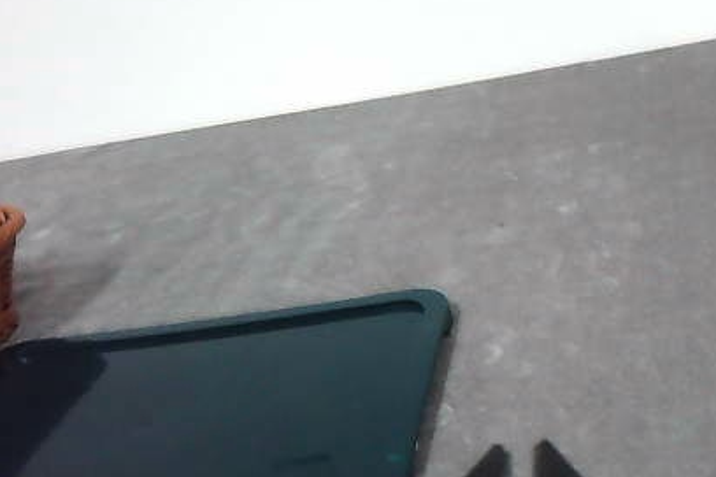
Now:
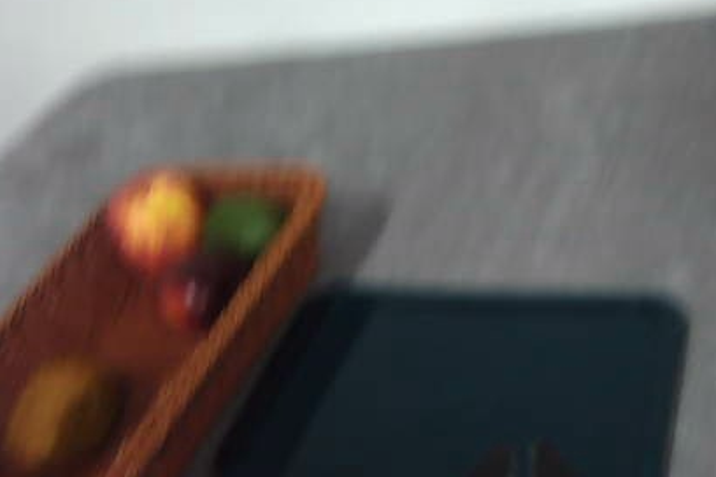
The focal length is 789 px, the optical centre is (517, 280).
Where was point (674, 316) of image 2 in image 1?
[442, 303]
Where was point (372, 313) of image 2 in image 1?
[72, 358]
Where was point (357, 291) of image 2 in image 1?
[56, 339]
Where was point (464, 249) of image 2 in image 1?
[203, 286]
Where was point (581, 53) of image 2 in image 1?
[360, 120]
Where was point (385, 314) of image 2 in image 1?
[87, 357]
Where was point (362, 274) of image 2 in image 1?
[71, 323]
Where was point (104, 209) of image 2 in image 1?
out of view
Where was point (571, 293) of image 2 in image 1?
[322, 303]
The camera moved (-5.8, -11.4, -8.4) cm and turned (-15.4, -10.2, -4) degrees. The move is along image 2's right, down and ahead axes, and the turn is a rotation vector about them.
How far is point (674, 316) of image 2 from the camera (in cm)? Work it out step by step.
Same point in image 1: (442, 303)
Lens distortion: small
Without the rotation = (442, 303) rotated by (15.4, 10.2, 4) degrees = (590, 86)
Disparity in y = 86 - 316 = -230 px
Pixels from centre = 86 - 280 = -194 px
Depth = (focal length * move down - pixels from centre * move ahead) / disparity = (789 * (-11.4) - (-194) * (-8.4)) / (-230) = (-8994.6 - 1629.6) / (-230) = -10624.2 / (-230) = 46.2 cm
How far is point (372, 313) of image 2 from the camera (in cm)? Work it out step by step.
Same point in image 1: (72, 358)
Lens distortion: small
Without the rotation = (72, 358) rotated by (15.4, 10.2, 4) degrees = (241, 121)
Disparity in y = 121 - 313 = -192 px
Pixels from centre = 121 - 280 = -159 px
Depth = (focal length * move down - pixels from centre * move ahead) / disparity = (789 * (-11.4) - (-159) * (-8.4)) / (-192) = (-8994.6 - 1335.6) / (-192) = -10330.2 / (-192) = 53.8 cm
